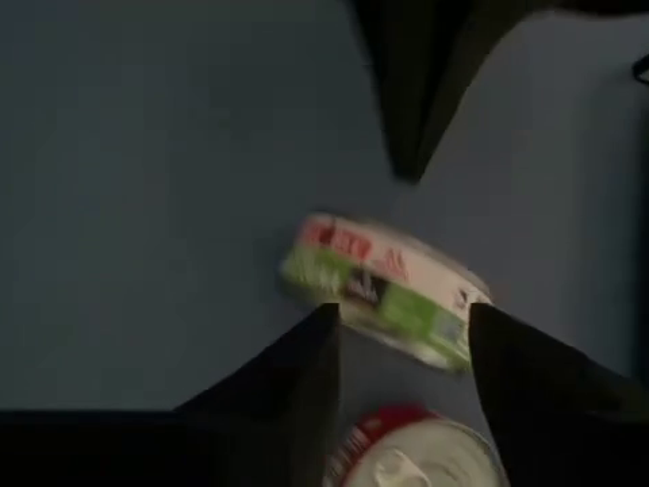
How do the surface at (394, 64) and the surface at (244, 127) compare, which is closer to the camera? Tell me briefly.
That would be the surface at (394, 64).

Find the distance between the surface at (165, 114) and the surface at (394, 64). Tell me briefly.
Best guess: 11.3cm.

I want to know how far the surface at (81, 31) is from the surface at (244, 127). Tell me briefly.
I get 7.9cm.

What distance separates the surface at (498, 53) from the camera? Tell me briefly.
Its depth is about 25.5cm.

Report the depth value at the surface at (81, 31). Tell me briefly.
The depth is 20.1cm.

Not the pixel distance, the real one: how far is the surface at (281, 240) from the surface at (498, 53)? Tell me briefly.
Just about 17.3cm.

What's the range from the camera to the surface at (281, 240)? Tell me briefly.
Close to 21.3cm.

